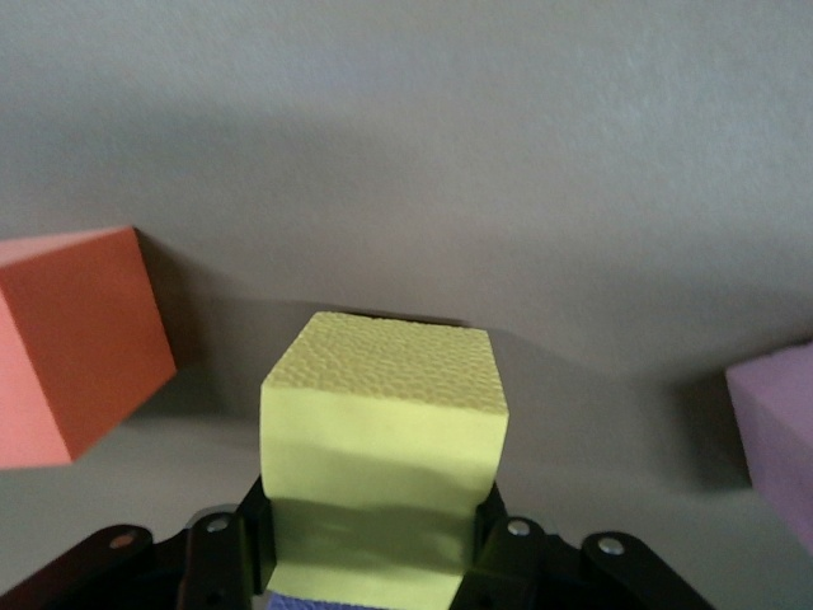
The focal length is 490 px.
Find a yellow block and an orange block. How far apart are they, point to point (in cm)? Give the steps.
Yellow block: at (385, 412), depth ≈ 11.7 cm
Orange block: at (85, 355), depth ≈ 14.9 cm
Offset in the image plane ≈ 9.4 cm
Depth offset = 14.9 - 11.7 = 3.2 cm
Straight-line distance = √(offset in the image plane² + depth offset²) = √(9.4² + 3.2²) = 9.9 cm
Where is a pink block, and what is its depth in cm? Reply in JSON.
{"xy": [771, 386], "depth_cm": 16.5}
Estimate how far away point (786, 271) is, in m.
0.168
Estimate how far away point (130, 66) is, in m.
0.159
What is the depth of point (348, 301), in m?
0.182
